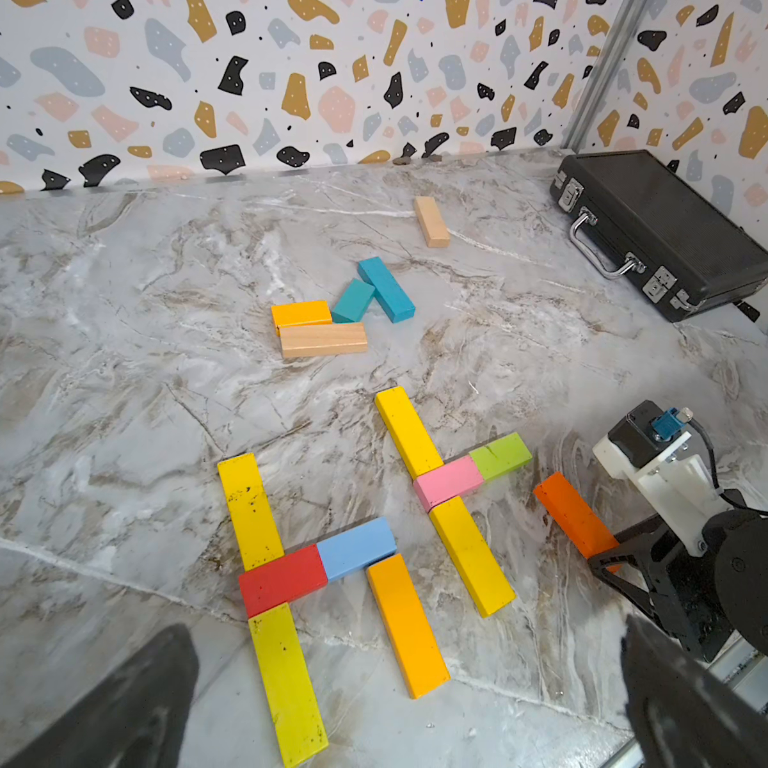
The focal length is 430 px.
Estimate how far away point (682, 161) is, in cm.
72.0
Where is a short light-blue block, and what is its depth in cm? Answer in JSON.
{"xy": [357, 546], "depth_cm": 34.5}
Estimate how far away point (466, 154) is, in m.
0.747
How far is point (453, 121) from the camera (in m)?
0.722
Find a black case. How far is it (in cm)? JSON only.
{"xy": [664, 232], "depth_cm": 60.0}
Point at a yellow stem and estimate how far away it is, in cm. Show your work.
Pixel: (249, 509)
Edge pixels: (234, 458), (265, 562)
Size in pixels = √((265 − 234)² + (562 − 458)²) = 109 px
True size ≈ 8.6 cm
Depth = focal length × true size / size in pixels = 430 × 8.6 / 109 = 33.9 cm
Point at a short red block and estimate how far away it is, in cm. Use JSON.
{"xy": [281, 578], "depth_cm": 32.1}
